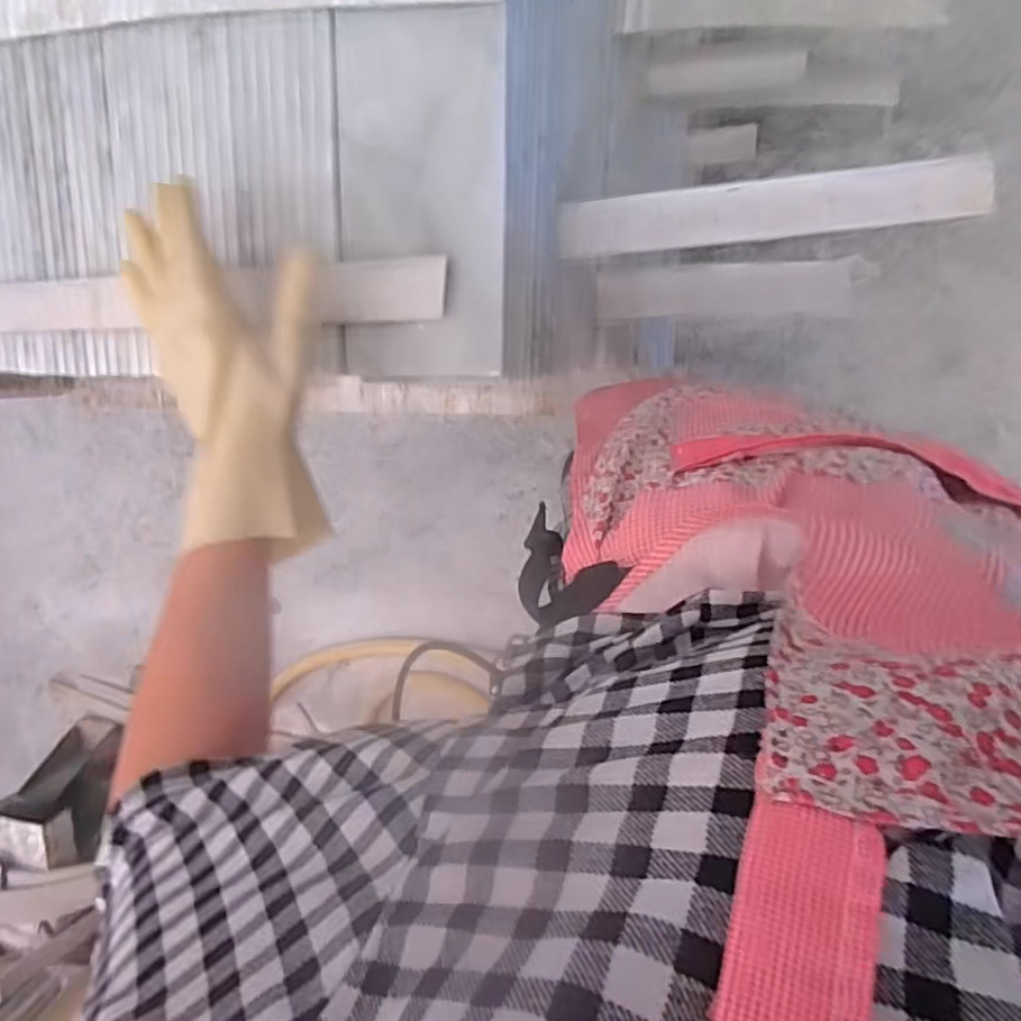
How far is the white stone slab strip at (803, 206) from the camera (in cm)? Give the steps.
Edges: (559, 233), (995, 184)
Physical size ≈ 28.2 cm
Size in pixels = √((995 − 559)² + (233 − 184)²) = 439 px
Focal length ≈ 730 px
Depth = focal length × physical size ÷ size in pixels = 730 × 28.2 ÷ 439 = 46.9 cm
